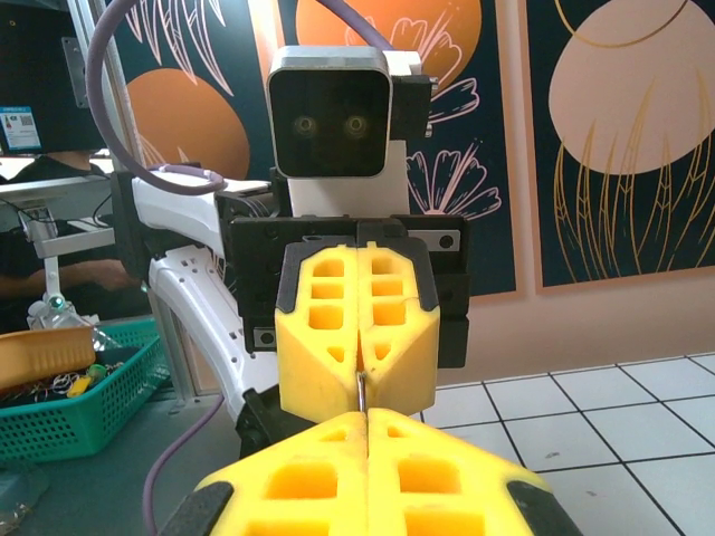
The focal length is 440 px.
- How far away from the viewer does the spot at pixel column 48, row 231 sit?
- About 73.6 cm
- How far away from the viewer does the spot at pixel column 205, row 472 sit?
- About 55.8 cm
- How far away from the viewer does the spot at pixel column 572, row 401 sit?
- About 58.6 cm
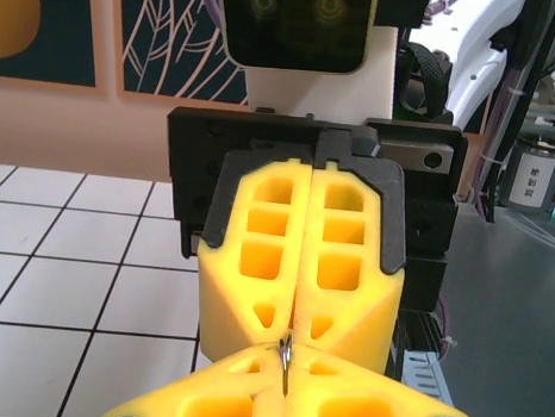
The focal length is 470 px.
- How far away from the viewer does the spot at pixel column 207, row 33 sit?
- About 65.3 cm
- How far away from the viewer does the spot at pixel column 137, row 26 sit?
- About 64.7 cm
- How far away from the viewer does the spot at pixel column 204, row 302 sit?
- About 11.7 cm
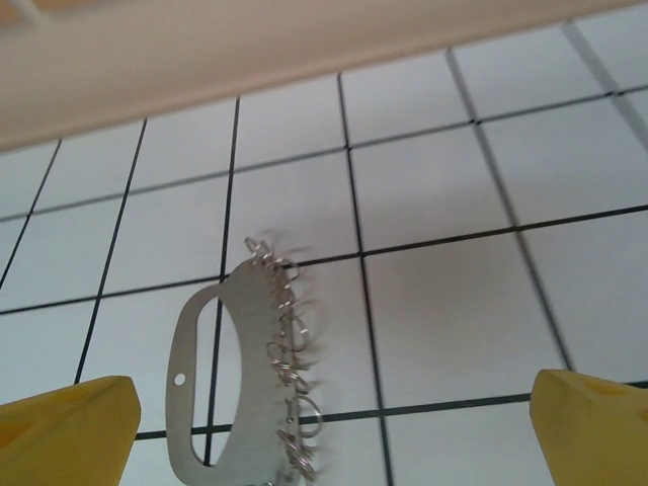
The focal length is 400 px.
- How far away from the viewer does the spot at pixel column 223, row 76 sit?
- About 39.7 cm
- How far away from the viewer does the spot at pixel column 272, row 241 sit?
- About 29.0 cm
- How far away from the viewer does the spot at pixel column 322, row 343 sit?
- About 24.3 cm
